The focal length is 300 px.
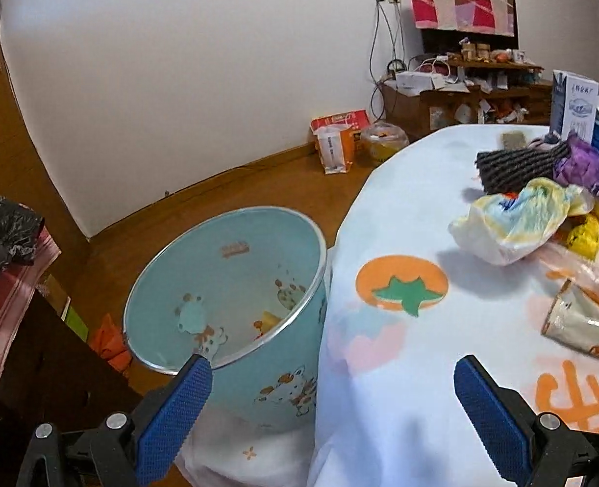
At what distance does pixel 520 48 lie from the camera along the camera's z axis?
166.1 cm

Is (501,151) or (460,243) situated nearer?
(460,243)

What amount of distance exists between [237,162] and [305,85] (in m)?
0.69

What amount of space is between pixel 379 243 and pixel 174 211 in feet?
6.45

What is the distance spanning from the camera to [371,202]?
28.9 centimetres

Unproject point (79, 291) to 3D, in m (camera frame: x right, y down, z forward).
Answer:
(-1.451, 0.263, 1.573)

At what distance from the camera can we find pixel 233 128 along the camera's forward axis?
186.7 cm

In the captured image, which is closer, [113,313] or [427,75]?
[113,313]

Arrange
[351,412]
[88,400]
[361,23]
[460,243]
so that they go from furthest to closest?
[361,23] → [88,400] → [460,243] → [351,412]

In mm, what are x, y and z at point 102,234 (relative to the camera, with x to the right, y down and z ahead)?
(-1546, -112, 2009)

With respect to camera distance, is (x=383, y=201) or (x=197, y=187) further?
(x=197, y=187)

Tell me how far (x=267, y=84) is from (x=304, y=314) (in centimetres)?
186.2

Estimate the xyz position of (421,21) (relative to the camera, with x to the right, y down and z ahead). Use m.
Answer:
(0.714, -1.448, 1.431)

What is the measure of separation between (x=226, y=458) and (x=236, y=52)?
6.372ft

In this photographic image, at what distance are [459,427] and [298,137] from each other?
205.4cm

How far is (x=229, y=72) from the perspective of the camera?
164.1cm

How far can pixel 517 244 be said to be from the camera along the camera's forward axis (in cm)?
15.5

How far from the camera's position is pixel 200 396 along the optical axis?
3.71 inches

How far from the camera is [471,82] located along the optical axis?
4.795 ft

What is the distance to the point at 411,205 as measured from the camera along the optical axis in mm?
271

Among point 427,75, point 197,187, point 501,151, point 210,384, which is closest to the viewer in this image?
point 210,384

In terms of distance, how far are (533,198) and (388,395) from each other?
0.16 metres

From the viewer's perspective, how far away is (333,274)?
22.9 centimetres
